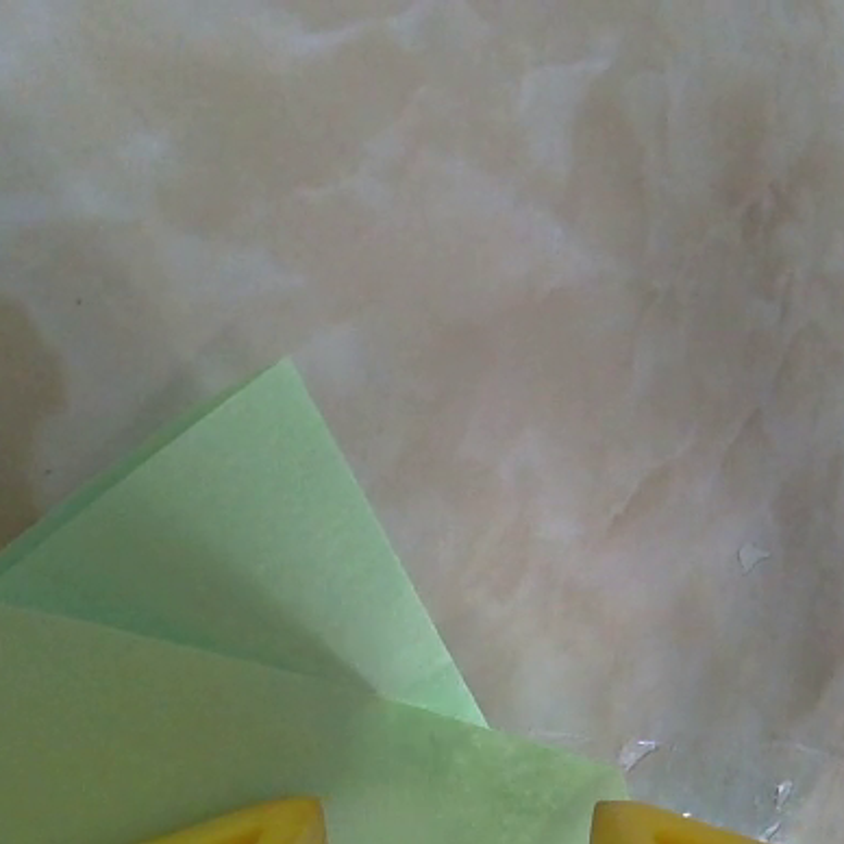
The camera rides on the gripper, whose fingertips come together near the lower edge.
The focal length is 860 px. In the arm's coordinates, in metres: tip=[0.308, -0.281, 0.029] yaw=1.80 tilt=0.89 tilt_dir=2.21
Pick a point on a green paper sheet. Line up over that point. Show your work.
Green paper sheet: at (233, 542)
Going straight down, the gripper lands at: (388, 811)
Gap right in the image ~ -0.017 m
Gap up in the image ~ 0.034 m
Image right, in the arm's axes = (cos(yaw), sin(yaw)) = (cos(1.80), sin(1.80)) = (-0.227, 0.974)
Image up, in the arm's axes = (-sin(yaw), cos(yaw)) = (-0.974, -0.227)
Move = gap right * image right + gap up * image up = -0.017 * (-0.227, 0.974) + 0.034 * (-0.974, -0.227) = (-0.029, -0.024) m
New position = tip + move = (0.308, -0.281) + (-0.029, -0.024) = (0.279, -0.305) m
Distance to move = sqrt((-0.029)**2 + (-0.024)**2) = 0.038 m
Lined up before moving (within 0.02 m)? 0.038 >= 0.02, so no
